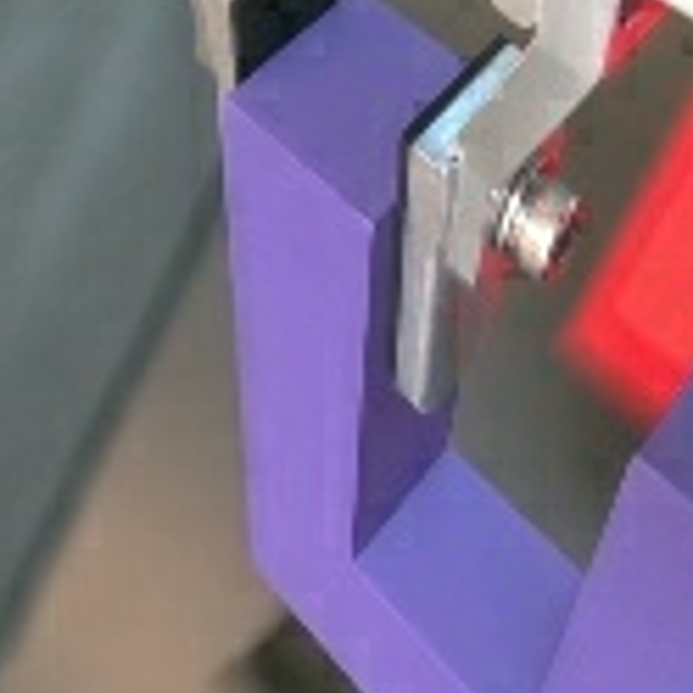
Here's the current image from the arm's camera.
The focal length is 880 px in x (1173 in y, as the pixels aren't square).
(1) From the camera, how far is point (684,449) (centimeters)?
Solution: 10.5 cm
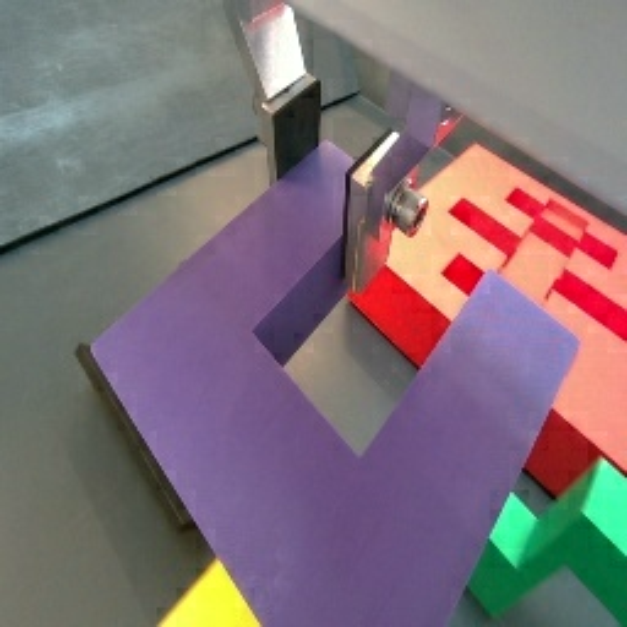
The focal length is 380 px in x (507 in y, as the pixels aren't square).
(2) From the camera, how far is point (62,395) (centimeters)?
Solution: 26.9 cm
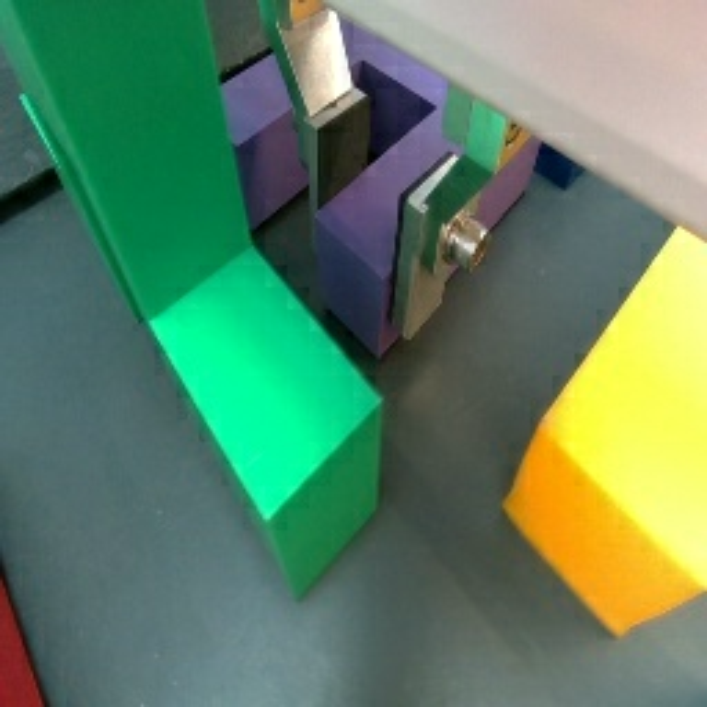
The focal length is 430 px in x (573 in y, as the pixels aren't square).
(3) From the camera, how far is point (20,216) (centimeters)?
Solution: 19.5 cm
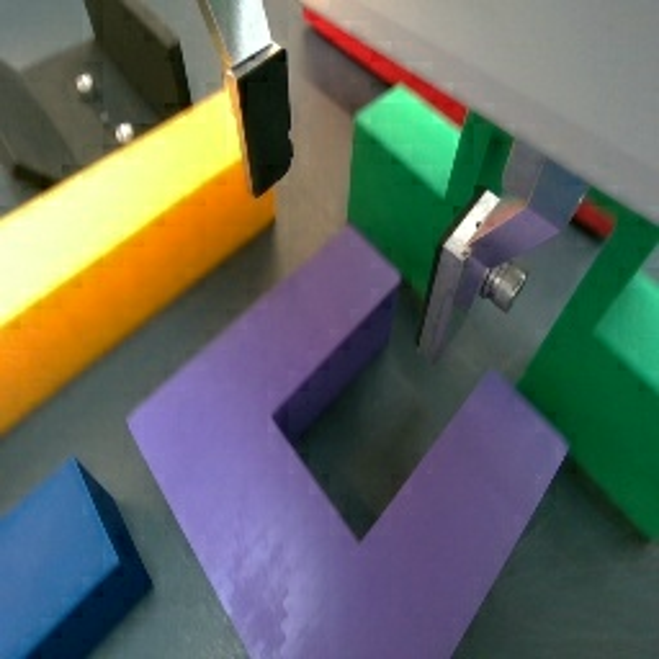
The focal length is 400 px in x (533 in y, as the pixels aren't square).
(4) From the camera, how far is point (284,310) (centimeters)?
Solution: 14.6 cm
